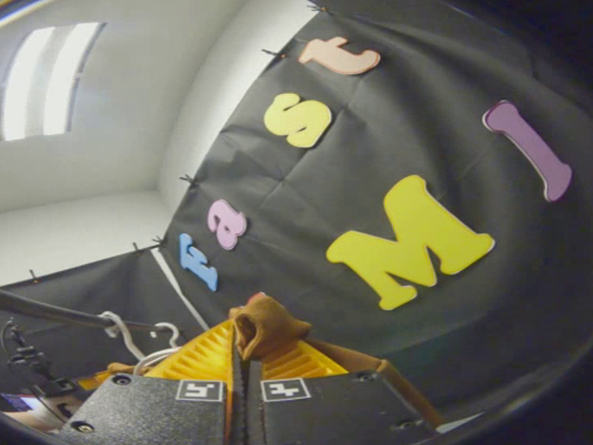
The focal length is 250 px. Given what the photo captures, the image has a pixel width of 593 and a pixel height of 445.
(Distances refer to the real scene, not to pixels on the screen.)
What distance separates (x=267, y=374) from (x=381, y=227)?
1.707ft

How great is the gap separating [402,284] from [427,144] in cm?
37.4

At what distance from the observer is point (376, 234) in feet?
1.849

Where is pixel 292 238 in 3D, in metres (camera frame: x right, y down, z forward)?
(-0.010, 0.053, 0.713)

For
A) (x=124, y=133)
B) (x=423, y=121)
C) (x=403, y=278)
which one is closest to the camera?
(x=423, y=121)

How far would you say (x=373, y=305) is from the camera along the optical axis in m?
0.608

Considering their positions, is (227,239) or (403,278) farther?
(227,239)

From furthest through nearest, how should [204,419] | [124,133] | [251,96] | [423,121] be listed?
[124,133], [251,96], [423,121], [204,419]

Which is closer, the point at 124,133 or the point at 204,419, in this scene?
the point at 204,419

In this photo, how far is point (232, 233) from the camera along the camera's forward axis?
2.771 feet

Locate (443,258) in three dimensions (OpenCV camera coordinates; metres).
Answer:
(0.347, 0.077, 0.471)

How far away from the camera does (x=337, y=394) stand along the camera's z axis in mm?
60

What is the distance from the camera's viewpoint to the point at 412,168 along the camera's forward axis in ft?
1.569

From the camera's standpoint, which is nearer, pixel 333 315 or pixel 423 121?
pixel 423 121

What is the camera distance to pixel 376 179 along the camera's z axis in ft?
1.764

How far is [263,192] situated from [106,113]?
3.889 ft

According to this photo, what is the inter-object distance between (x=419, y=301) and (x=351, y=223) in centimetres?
29.3

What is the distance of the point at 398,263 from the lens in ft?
1.781

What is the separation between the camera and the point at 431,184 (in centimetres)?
45.9

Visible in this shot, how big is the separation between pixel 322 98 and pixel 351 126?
4.86 inches

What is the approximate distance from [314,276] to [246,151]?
1.578 ft

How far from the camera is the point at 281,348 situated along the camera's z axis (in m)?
0.107

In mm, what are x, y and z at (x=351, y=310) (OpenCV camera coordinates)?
(170, 274, 647)
